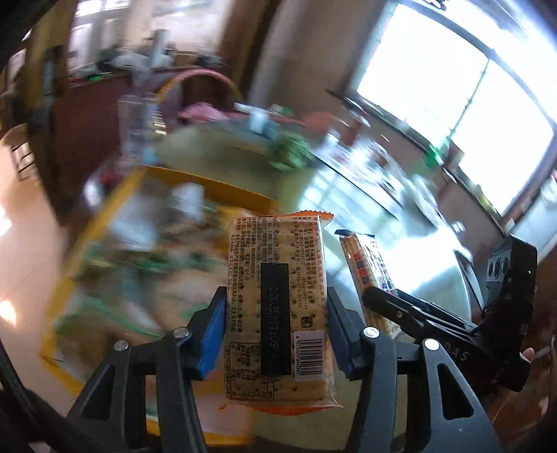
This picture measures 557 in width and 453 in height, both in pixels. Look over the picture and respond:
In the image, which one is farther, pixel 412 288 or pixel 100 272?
pixel 412 288

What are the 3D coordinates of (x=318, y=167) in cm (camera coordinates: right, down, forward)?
(11.0, -17.7, 53.3)

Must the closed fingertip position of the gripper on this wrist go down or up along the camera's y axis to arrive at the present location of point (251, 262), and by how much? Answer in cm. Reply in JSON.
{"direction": "up", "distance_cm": 2.0}

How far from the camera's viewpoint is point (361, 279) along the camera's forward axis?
0.188 meters

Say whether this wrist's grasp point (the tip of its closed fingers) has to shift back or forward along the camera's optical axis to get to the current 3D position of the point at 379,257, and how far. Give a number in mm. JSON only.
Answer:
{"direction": "forward", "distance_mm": 73}

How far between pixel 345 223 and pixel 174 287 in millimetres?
339

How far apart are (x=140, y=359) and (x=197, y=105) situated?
2.427 ft

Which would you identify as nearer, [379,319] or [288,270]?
[288,270]

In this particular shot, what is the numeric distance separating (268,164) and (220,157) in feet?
0.354

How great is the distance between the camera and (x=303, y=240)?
12.1 cm

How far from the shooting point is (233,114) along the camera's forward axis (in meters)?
0.626

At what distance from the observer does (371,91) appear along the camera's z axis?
1.276m

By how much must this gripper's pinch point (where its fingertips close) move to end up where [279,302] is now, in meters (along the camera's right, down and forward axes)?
(0.002, 0.000, -0.025)

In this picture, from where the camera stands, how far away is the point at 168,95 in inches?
37.60

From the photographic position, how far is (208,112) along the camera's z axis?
56.4cm

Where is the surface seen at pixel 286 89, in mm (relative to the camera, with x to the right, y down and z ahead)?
(96, -1254, 1536)

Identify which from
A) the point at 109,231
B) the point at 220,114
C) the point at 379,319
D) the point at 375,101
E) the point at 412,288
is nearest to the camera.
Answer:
the point at 379,319

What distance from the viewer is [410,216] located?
564 mm

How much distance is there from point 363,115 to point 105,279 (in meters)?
0.911

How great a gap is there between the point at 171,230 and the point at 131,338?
0.139 metres

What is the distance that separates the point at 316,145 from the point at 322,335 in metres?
0.647

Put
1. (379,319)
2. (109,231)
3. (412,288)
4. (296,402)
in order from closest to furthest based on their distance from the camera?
(296,402)
(379,319)
(109,231)
(412,288)

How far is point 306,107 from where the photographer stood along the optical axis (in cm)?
153.8

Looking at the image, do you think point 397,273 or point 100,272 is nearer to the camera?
point 100,272

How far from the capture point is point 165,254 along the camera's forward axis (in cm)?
21.8

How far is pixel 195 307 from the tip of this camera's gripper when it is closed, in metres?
0.092

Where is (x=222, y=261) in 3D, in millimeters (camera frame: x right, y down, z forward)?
(-60, 30, 238)
